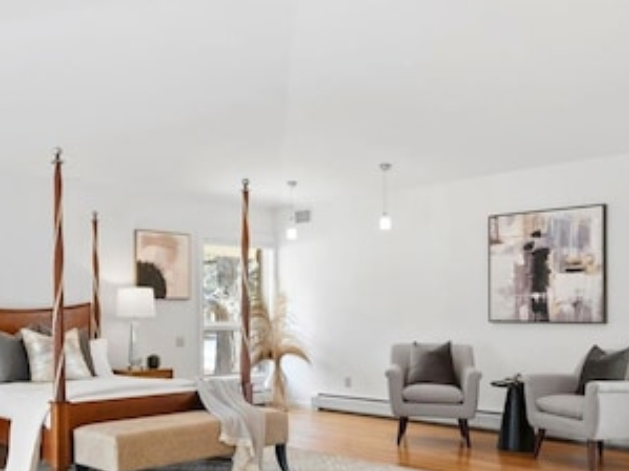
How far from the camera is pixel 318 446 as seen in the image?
19.2 feet

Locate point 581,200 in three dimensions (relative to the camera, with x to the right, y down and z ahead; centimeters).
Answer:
(228, -27, 669)

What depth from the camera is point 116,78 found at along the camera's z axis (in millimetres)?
4008

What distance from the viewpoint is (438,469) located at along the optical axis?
5113 mm

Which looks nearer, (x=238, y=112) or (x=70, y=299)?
(x=238, y=112)

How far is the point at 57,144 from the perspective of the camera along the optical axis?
5298mm

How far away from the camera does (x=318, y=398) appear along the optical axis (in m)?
8.15

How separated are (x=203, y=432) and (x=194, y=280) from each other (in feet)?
12.4

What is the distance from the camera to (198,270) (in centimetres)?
785

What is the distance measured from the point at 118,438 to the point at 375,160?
3.67m

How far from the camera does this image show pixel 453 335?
7377 mm

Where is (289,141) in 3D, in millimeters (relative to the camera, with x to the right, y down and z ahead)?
(-222, -721, 5671)

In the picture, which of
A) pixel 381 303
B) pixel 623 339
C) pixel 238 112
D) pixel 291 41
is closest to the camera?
pixel 291 41

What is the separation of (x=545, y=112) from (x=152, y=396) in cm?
329

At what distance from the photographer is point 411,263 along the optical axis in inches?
305

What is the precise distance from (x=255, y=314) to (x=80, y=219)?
2.60m

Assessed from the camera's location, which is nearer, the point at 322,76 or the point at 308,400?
the point at 322,76

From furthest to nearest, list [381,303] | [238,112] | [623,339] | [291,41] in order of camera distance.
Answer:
[381,303] → [623,339] → [238,112] → [291,41]

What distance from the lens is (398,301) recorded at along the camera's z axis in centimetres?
781

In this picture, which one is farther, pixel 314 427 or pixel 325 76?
pixel 314 427

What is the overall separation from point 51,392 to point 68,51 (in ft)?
7.56

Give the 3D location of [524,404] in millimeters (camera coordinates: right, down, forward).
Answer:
(1639, 1364, 5831)

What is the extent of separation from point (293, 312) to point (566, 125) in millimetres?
4142
